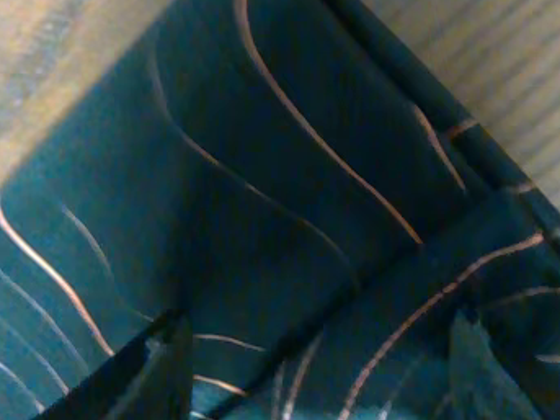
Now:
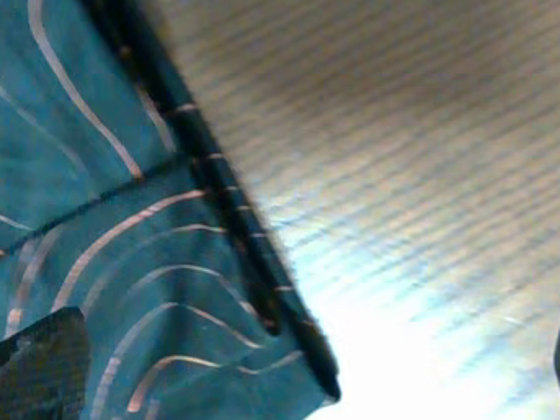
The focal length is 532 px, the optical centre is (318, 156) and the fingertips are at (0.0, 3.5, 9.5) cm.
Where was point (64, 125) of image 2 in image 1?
[304, 184]
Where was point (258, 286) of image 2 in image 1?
out of view
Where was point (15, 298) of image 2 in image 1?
out of view
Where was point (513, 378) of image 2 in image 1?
out of view
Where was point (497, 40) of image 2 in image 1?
out of view
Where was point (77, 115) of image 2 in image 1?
[323, 162]
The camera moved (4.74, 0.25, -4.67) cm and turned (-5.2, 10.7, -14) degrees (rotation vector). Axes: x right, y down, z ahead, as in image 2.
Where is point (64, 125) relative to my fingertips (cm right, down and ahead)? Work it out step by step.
Match in image 1: (304, 184)
Lens distortion: small
Without the rotation = (304, 184) rotated by (5.2, -10.7, 14) degrees = (203, 119)
Disparity in x = 203 - 64 = 139 px
Pixels from centre = 203 - 318 = -115 px
Depth = (focal length × move right - pixels from centre × move ahead) / disparity = (532 × 4.74 - (-115) × (-4.67)) / 139 = (2521.68 - 537.05) / 139 = 1984.63 / 139 = 14.3 cm
Right of the camera = (x - centre x) × depth / focal length = (64 - 318) × 14.3 / 532 = -6.8 cm
Down from the camera = (y - centre y) × depth / focal length = (125 - 156) × 14.3 / 532 = -0.8 cm
Offset = (right, down, depth) - fingertips = (-6.8, -0.8, 14.3) - (0.0, 3.5, 9.5) = (-6.8, -4.3, 4.8) cm
Between the fingers? no
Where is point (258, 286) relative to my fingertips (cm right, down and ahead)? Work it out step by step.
Match in image 1: out of view, so can't triangulate
Depth ≈ 15.2 cm
Right of the camera = (x - centre x) × depth / focal length = (258 - 318) × 15.2 / 532 = -1.7 cm
Down from the camera = (y - centre y) × depth / focal length = (286 - 156) × 15.2 / 532 = 3.7 cm
Offset = (right, down, depth) - fingertips = (-1.7, 3.7, 15.2) - (0.0, 3.5, 9.5) = (-1.7, 0.2, 5.7) cm
Between the fingers? no
